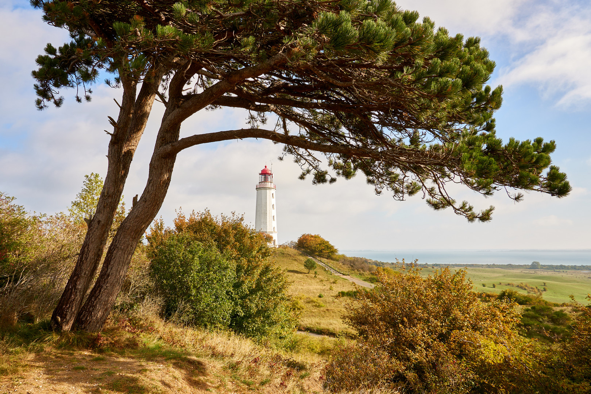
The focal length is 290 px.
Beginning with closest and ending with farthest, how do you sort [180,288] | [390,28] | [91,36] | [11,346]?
[390,28]
[11,346]
[91,36]
[180,288]

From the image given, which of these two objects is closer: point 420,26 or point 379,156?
point 420,26

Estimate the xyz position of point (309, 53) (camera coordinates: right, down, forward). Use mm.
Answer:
(210, -2145, 4309)

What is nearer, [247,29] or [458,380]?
[247,29]

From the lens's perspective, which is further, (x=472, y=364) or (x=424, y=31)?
(x=472, y=364)

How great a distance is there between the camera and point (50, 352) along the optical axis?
208 inches

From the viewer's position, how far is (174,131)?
6637mm

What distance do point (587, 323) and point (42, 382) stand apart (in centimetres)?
916

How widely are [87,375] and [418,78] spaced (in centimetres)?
709

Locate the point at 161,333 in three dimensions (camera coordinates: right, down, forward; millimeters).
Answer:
(-3595, 3664, 7754)

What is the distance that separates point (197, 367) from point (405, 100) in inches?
261

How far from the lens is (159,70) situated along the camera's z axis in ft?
22.3

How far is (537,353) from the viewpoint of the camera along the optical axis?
6020 mm

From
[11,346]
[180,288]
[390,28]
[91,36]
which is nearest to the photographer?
[390,28]

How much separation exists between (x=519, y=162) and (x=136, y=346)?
854cm

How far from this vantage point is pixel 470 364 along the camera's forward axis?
6789 mm

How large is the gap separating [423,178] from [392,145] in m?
1.15

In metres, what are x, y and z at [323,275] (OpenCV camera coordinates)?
(3.40, 9.66, 35.59)

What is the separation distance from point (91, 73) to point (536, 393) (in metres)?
10.00

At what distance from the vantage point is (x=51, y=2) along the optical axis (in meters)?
4.71

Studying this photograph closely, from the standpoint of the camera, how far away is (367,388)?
625cm

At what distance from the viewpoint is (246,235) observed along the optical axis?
16.5 m

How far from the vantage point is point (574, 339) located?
215 inches
